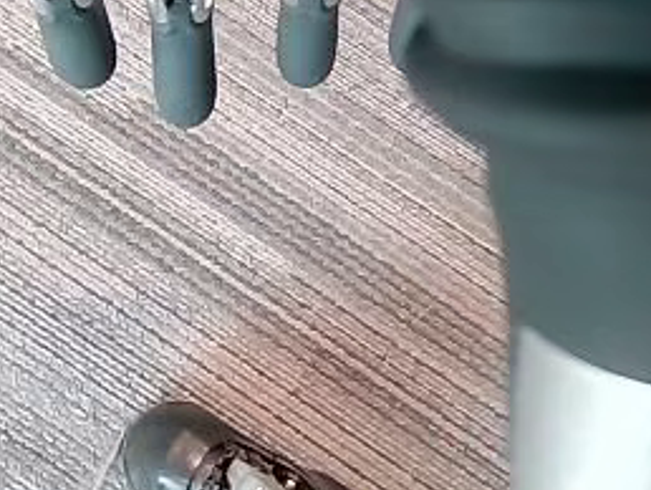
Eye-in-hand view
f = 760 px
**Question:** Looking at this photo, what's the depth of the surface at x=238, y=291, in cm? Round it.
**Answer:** Depth: 48 cm.

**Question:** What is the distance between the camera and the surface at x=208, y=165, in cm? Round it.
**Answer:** About 49 cm.

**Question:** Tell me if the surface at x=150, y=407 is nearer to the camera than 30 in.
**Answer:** yep

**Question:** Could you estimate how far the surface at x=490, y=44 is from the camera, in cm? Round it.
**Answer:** Somewhere near 6 cm.

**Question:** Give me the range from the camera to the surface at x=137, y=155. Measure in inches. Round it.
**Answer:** Looks like 19 in.

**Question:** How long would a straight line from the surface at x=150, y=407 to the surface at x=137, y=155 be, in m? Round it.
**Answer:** It's about 0.16 m.

